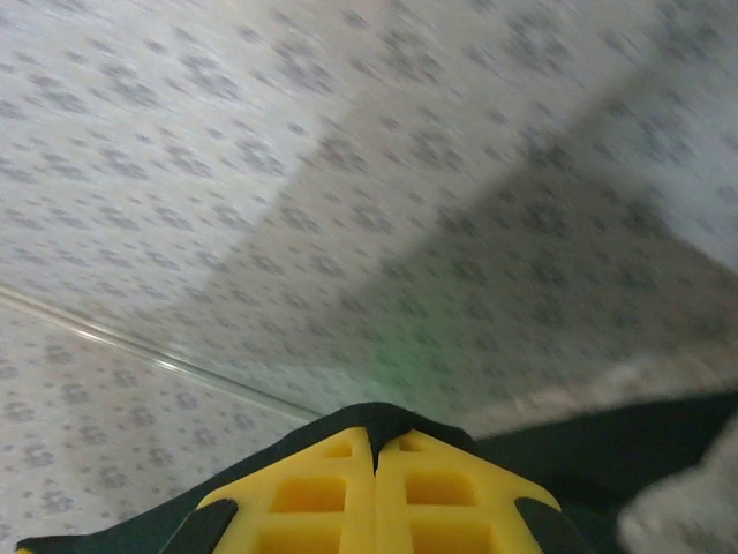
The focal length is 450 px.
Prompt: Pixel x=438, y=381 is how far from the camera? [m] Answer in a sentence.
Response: Its depth is about 0.785 meters.

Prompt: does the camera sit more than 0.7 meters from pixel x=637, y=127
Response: nope

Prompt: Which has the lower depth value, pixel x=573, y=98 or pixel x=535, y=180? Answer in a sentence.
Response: That would be pixel x=573, y=98.

